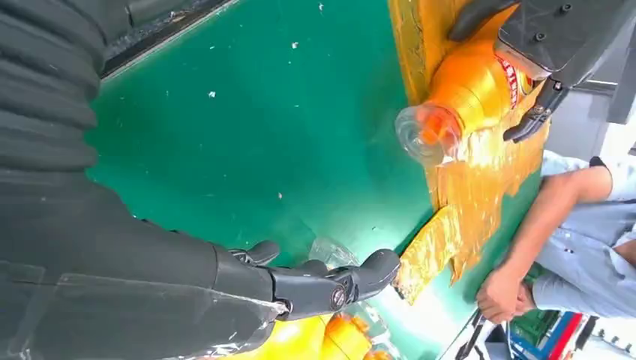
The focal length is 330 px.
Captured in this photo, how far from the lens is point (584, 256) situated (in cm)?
70.6

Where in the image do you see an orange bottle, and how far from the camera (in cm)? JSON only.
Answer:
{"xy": [465, 90], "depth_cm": 27.7}

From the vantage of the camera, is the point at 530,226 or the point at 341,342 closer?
the point at 341,342

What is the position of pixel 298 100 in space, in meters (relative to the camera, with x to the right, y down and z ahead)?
(-0.014, -0.058, 0.230)

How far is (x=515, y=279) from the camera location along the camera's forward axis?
65.9cm

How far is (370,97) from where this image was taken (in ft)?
0.90

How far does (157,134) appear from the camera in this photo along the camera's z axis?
180 mm

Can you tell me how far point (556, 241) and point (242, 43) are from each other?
0.85 m

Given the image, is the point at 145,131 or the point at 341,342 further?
the point at 341,342

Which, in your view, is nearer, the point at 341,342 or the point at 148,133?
the point at 148,133

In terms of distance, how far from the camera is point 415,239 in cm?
40.9

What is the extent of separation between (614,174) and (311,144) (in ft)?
2.40

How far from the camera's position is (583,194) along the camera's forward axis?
26.53 inches

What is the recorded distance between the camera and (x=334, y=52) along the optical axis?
0.23 m

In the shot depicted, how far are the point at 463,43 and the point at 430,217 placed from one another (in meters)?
0.21

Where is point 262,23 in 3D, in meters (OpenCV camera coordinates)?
(-0.033, -0.095, 0.193)

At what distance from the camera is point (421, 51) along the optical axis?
29.1 centimetres

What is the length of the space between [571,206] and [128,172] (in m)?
0.81
